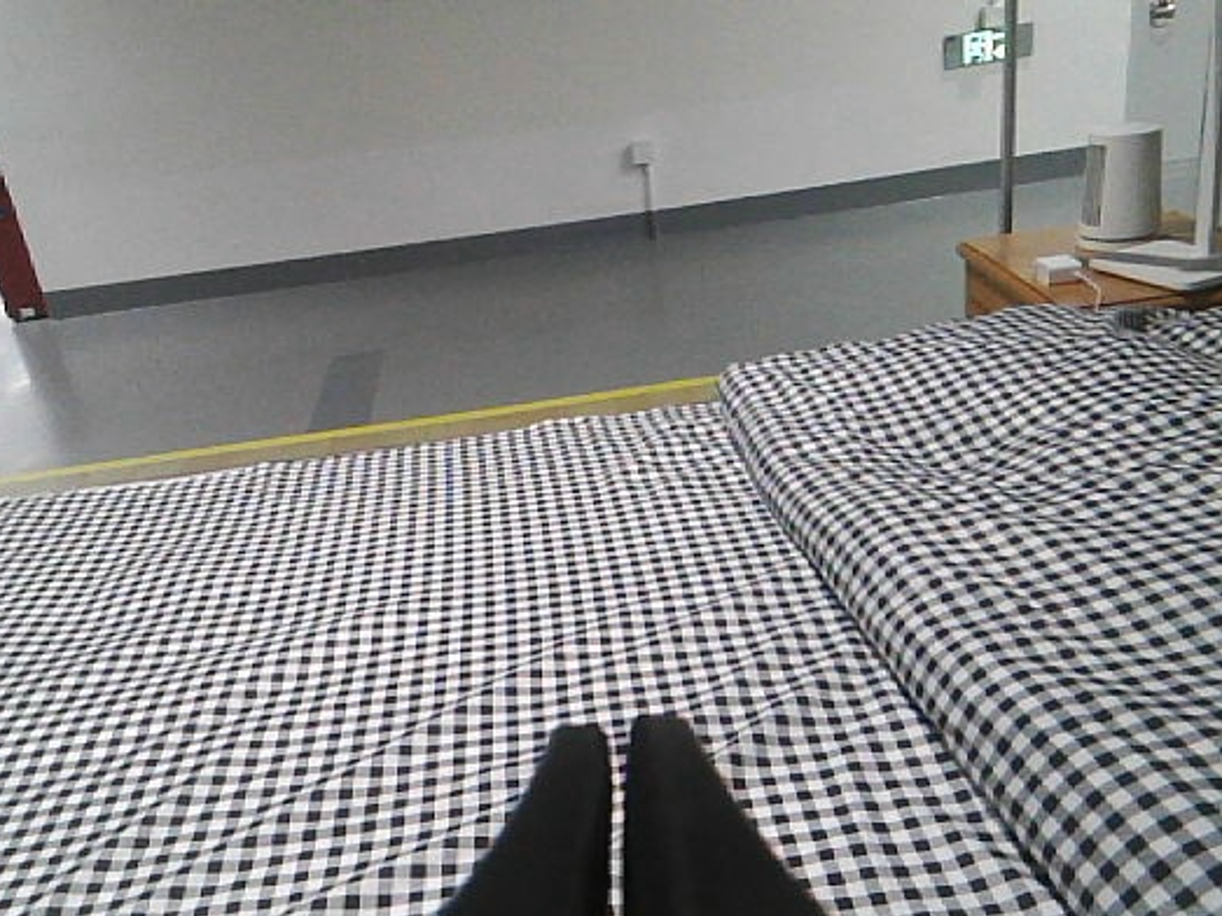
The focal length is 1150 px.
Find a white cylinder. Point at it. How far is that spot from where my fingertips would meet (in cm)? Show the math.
Where the fingertips would meet: pixel (624, 802), depth ~ 12.0 cm
White cylinder: pixel (1125, 153), depth ~ 186.4 cm
Forward = object depth - fingertip depth = 186.4 - 12.0 = 174.4 cm
Right of the fingertips ~ 80.3 cm
Down from the fingertips ~ -60.7 cm
Distance = sqrt(forward**2 + right**2 + down**2) = sqrt(174.4**2 + 80.3**2 + (-60.7)**2) = 201.4 cm
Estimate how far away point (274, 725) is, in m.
0.961
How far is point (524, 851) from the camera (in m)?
0.090
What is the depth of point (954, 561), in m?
0.931
